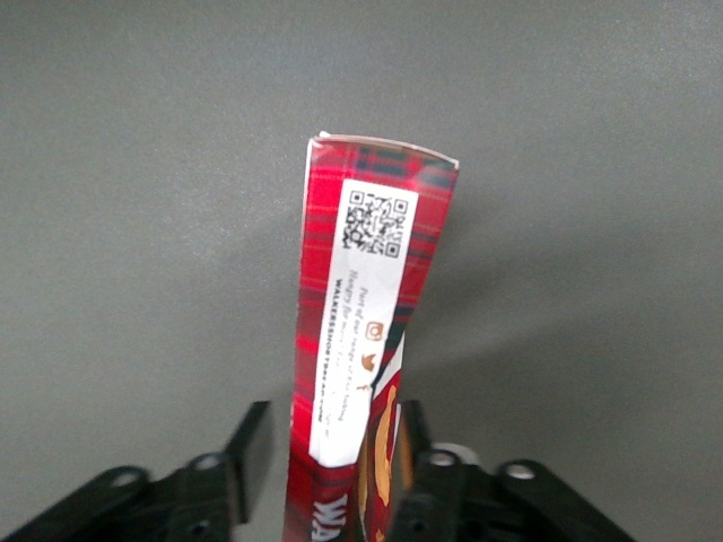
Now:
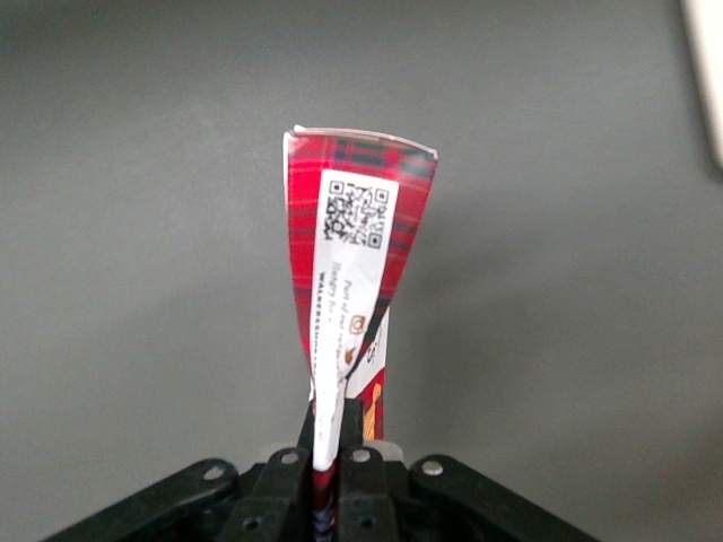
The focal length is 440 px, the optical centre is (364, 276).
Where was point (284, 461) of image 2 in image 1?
on the gripper
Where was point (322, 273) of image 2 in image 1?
moved
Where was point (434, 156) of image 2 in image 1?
moved
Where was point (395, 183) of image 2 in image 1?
moved
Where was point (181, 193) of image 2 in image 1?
[105, 185]
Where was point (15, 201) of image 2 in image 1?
out of view
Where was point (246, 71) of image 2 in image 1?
out of view
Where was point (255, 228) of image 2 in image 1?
[229, 244]
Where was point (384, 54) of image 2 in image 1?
out of view
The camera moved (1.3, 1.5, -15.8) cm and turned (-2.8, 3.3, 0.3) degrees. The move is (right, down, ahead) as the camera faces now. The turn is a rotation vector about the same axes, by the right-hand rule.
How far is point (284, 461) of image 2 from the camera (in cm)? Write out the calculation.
In image 1: it moves with the camera, so can't triangulate
Depth by eye ≈ 11.4 cm
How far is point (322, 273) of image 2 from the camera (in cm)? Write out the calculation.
In image 1: it moved, so can't triangulate
Depth by eye ≈ 11.6 cm
